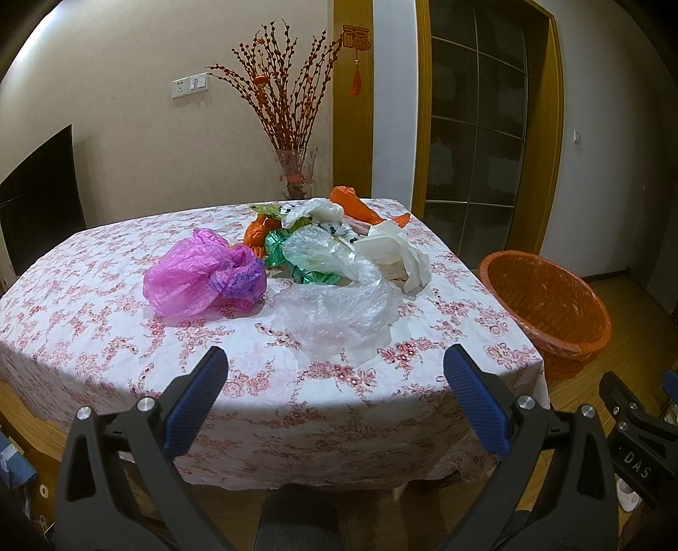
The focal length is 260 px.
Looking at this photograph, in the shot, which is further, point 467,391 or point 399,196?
point 399,196

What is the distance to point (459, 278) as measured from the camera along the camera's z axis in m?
0.342

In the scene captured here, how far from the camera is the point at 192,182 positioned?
921 millimetres

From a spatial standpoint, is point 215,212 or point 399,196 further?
point 399,196

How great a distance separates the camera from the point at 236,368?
20.6 cm

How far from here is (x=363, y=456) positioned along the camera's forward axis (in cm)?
23.1

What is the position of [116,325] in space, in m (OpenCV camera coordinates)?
(-0.275, 0.059, 0.233)

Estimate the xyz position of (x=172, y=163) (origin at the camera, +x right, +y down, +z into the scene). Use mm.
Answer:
(-694, -479, 861)

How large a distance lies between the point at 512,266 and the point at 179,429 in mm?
555

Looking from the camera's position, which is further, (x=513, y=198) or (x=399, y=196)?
(x=513, y=198)

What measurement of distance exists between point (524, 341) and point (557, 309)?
1.000ft

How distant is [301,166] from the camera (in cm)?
68.9

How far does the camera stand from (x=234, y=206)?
25.04 inches

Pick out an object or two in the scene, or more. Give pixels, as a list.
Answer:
- floral-clothed table (106, 348)

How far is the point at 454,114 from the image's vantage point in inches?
44.69

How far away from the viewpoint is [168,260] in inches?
10.20

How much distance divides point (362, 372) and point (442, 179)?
1429 millimetres

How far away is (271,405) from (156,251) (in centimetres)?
40.2
